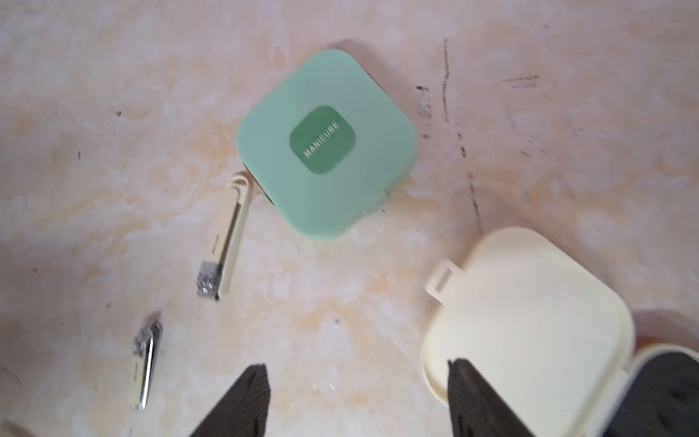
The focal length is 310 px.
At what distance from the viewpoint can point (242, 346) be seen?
9.01 inches

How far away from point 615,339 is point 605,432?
2.10 inches

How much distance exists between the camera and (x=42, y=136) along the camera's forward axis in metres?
0.288

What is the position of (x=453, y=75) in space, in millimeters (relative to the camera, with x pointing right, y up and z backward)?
(85, 108, -248)

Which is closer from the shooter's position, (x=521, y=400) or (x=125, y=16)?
(x=521, y=400)

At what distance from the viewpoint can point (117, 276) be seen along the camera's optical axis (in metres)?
0.252

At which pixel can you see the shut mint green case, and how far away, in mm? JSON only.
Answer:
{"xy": [326, 143], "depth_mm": 221}

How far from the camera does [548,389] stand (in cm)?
19.9

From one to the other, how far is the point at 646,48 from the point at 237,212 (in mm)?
342

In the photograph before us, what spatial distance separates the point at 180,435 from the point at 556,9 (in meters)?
0.423

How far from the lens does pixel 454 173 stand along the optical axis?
0.233 meters

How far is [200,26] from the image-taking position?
290 mm

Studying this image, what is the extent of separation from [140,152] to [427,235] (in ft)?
0.839

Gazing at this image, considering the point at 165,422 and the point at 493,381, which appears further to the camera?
the point at 165,422

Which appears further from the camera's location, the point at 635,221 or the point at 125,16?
the point at 125,16

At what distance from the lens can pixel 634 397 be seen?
0.606ft

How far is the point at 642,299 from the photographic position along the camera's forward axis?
0.663 feet

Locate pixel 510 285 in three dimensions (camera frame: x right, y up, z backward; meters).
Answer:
(0.111, -0.043, -0.210)

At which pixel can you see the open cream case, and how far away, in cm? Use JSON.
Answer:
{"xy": [525, 324], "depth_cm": 20.8}
